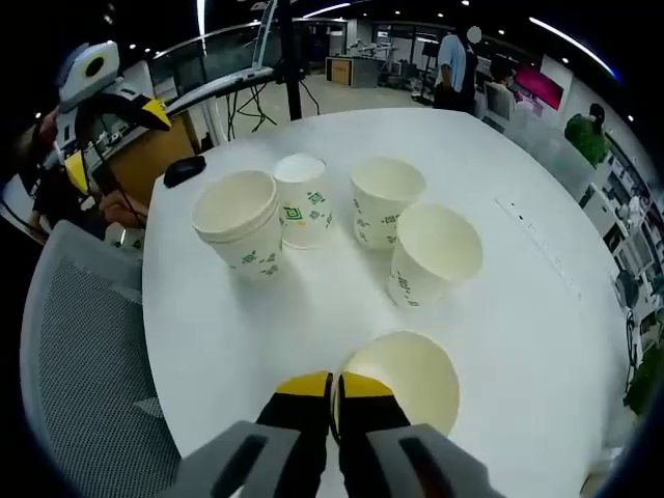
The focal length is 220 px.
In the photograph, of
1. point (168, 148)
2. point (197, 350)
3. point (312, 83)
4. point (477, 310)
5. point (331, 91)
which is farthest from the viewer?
point (312, 83)

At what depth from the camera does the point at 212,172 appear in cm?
34.0

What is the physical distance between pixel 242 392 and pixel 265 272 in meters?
0.116

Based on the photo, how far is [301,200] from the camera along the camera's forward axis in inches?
7.50

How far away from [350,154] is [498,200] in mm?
298

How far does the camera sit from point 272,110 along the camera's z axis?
7.863ft

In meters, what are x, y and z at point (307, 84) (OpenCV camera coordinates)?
(-0.541, -3.866, 3.447)

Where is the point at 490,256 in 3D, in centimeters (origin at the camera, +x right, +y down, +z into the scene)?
(21.6, -1.2, 24.3)

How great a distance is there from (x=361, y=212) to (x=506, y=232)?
267 mm

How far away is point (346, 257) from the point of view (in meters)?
0.238

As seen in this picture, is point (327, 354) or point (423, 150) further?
point (423, 150)

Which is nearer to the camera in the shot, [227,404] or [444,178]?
[227,404]

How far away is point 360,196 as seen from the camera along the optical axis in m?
0.183

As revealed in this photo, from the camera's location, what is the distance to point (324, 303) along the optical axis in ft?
0.687

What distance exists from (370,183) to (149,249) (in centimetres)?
32.2

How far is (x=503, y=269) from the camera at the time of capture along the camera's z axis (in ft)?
0.765

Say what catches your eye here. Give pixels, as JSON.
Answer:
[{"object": "table", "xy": [538, 280]}, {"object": "paper cup", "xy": [407, 375]}]

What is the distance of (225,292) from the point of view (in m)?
0.213
